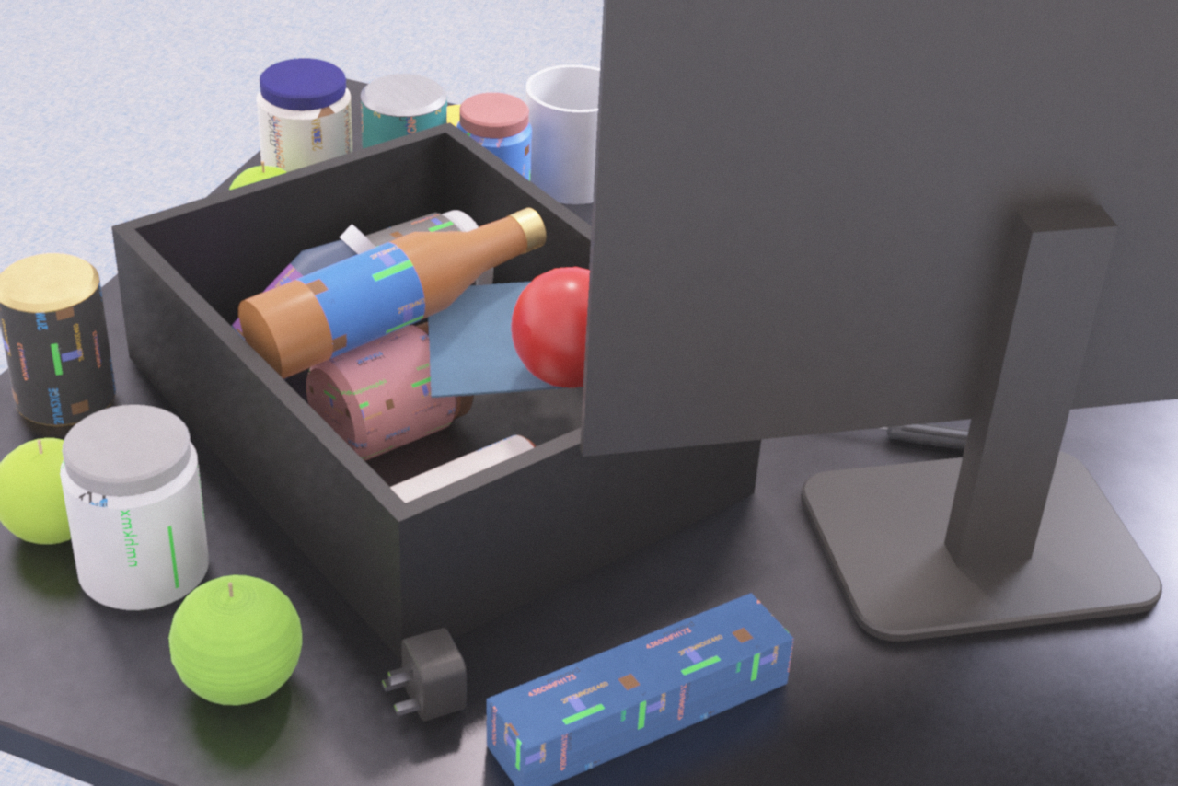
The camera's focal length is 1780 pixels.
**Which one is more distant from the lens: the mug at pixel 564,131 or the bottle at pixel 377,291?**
mug

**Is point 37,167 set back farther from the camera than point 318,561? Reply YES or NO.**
YES.

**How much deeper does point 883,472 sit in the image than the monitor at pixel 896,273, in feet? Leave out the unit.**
0.7

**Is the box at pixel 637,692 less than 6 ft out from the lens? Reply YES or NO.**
YES.

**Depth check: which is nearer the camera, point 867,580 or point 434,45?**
point 867,580

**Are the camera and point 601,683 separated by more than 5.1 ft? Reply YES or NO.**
NO.

